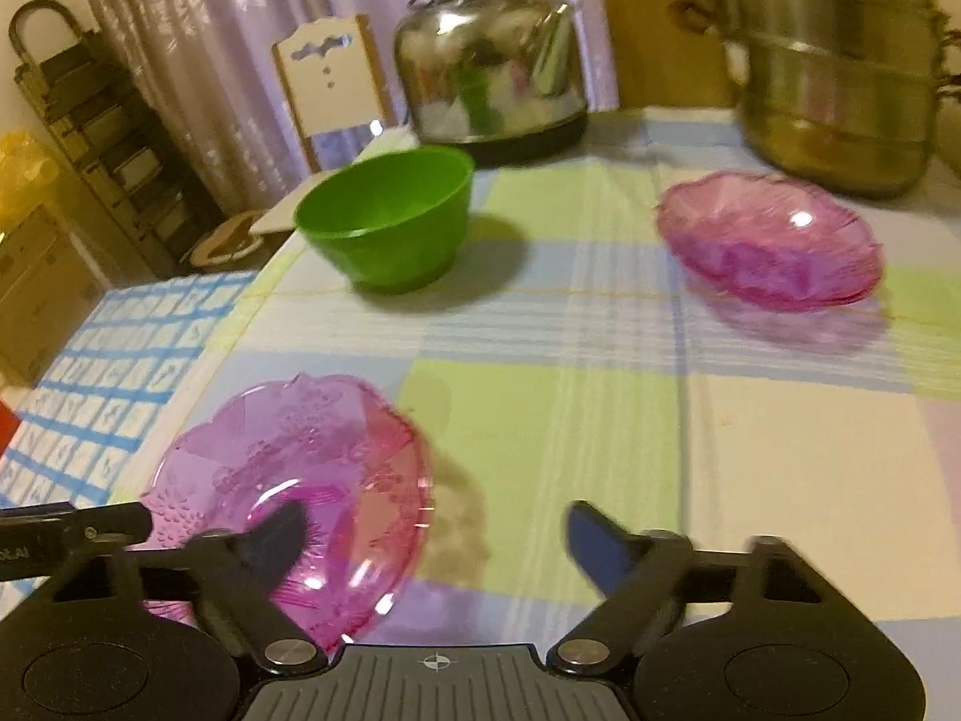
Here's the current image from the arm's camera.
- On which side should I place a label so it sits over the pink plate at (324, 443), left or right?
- Left.
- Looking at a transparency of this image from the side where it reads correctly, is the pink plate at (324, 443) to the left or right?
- Left.
